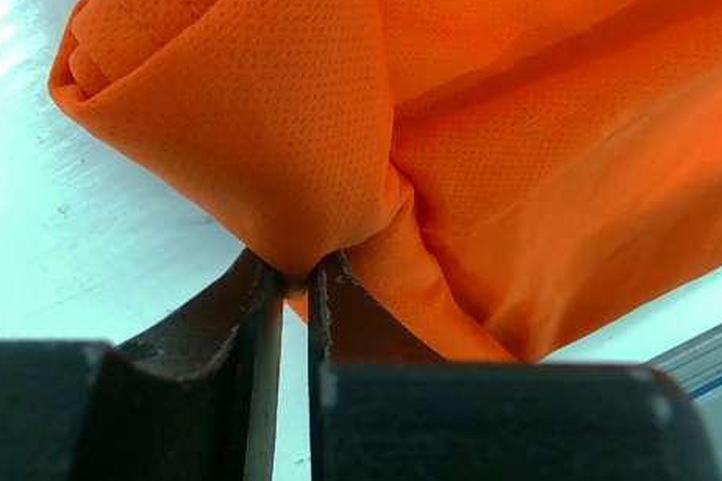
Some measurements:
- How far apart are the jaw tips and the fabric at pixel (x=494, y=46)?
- 6.5 centimeters
